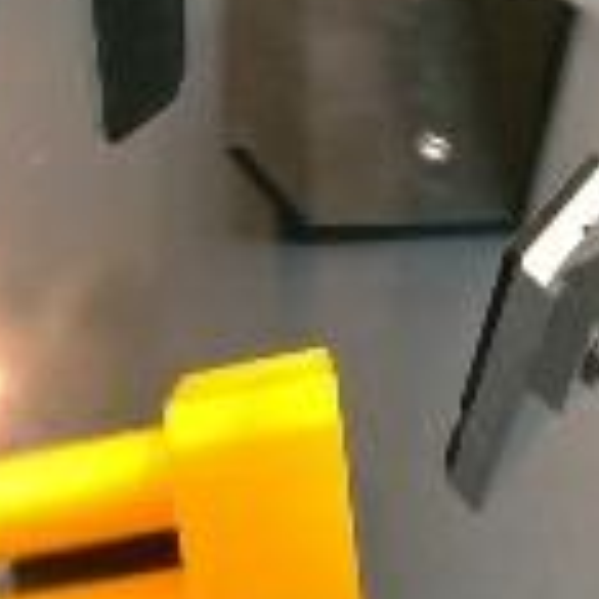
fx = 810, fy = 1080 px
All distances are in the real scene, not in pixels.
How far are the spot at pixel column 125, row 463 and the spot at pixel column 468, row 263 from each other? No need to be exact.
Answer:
roughly 149 mm
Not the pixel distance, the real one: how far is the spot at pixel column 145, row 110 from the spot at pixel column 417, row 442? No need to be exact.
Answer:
Somewhere around 125 mm.
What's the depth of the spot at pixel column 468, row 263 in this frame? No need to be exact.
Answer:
Approximately 290 mm.
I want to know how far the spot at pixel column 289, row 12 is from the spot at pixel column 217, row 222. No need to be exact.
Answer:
Straight line: 84 mm.
